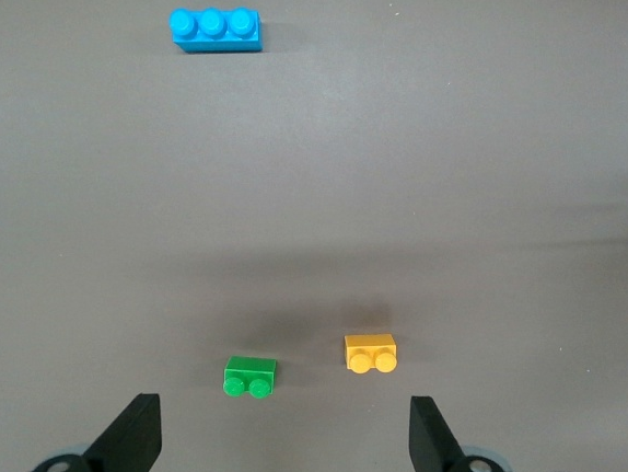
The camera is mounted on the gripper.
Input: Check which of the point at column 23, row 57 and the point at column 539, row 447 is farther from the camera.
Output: The point at column 539, row 447 is more distant.
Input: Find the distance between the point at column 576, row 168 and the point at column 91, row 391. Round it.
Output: Straight line: 0.70m.
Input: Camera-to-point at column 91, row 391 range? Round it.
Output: About 0.57m from the camera.
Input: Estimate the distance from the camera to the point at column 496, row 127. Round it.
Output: Roughly 0.52m.
